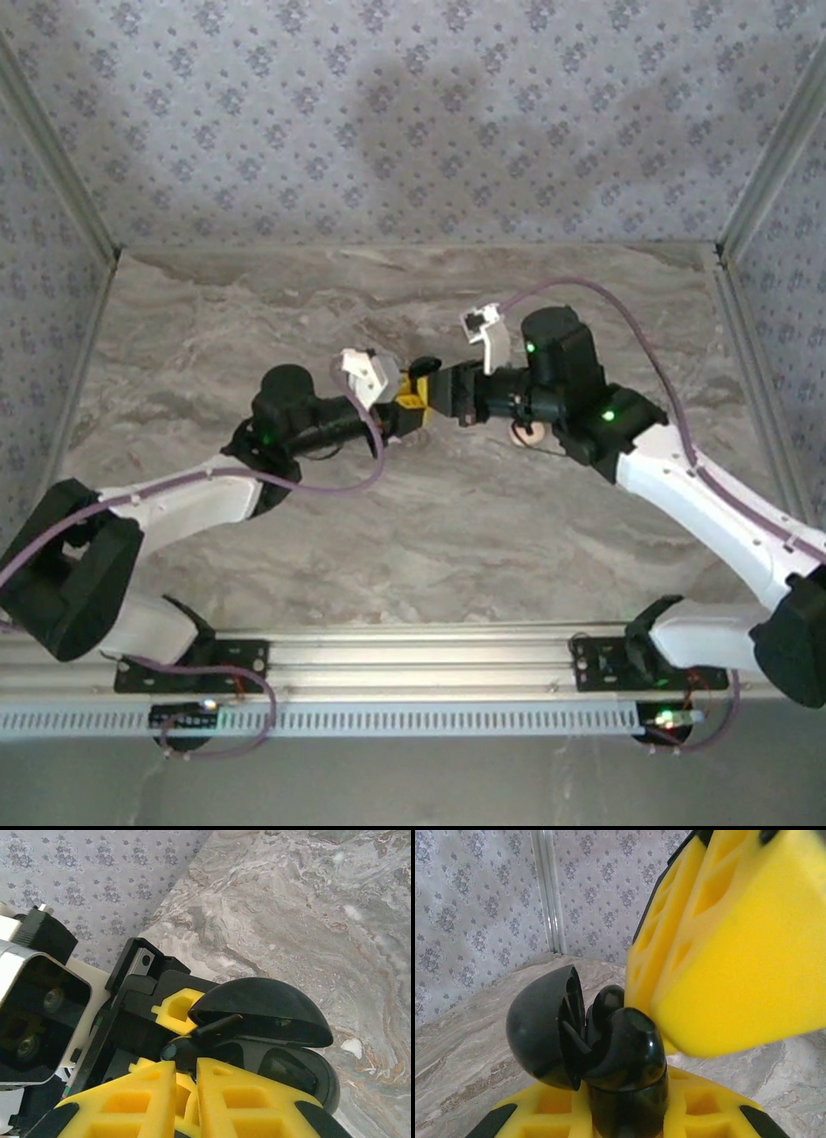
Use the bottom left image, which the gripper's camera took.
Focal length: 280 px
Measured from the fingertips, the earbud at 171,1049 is 1.1 centimetres away.
